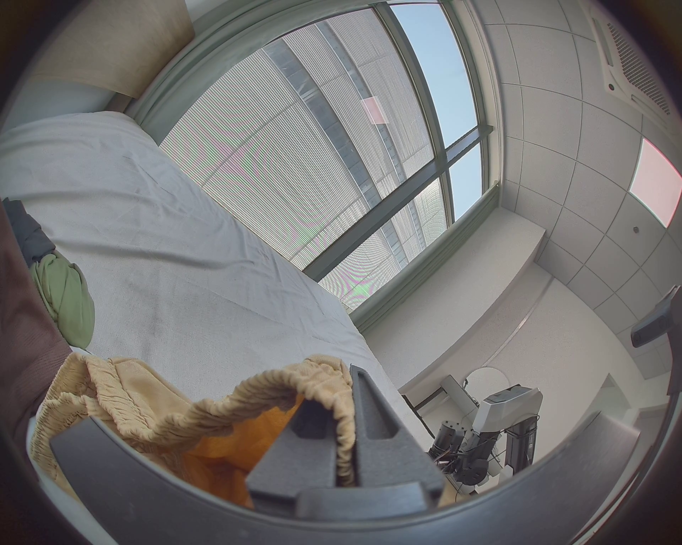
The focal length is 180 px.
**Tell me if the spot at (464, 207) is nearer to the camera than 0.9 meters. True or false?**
false

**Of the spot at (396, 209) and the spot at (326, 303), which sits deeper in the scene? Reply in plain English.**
The spot at (396, 209) is the farther one.

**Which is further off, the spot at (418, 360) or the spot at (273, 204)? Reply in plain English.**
Probably the spot at (418, 360).

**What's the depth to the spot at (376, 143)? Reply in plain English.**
I'd say 1.18 meters.

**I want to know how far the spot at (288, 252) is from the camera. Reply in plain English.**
It's about 1.37 meters away.

